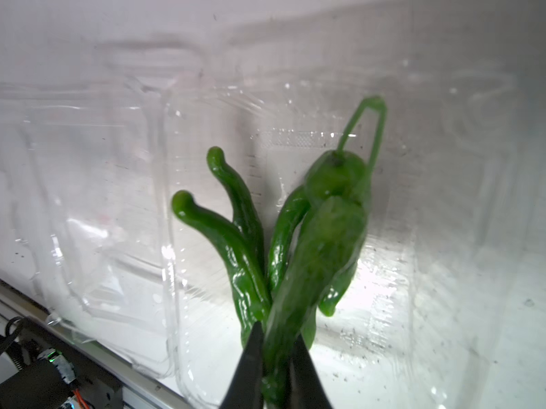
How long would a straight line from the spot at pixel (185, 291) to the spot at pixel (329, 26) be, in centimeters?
20.6

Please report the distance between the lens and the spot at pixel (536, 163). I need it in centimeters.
10.1

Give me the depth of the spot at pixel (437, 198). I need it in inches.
4.6

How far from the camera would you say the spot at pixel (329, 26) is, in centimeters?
11.7

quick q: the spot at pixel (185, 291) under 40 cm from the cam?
yep

